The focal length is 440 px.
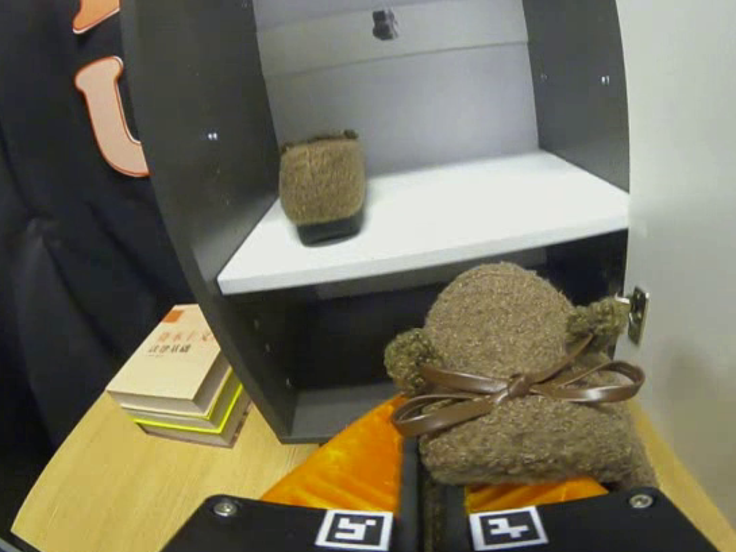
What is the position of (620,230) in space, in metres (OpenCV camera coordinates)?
(0.204, -0.037, 0.316)

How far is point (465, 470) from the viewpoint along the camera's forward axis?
0.310ft

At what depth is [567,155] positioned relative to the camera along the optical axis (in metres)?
0.43

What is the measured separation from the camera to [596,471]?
0.290 feet

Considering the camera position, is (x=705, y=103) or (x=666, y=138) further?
(x=666, y=138)

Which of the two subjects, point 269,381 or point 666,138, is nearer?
point 666,138

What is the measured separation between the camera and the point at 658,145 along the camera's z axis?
22.8 centimetres

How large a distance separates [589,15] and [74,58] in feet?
3.05

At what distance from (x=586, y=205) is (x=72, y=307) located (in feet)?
3.45

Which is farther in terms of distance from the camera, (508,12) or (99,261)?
(99,261)

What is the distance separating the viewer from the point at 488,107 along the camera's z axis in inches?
19.46

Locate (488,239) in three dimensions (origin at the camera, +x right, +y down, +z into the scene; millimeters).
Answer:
(82, -28, 293)

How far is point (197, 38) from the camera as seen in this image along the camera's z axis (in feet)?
1.00

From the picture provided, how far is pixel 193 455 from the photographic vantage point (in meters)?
0.50

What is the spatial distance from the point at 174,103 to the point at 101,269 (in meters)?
0.76

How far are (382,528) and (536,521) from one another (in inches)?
1.14

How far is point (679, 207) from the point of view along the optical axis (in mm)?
227
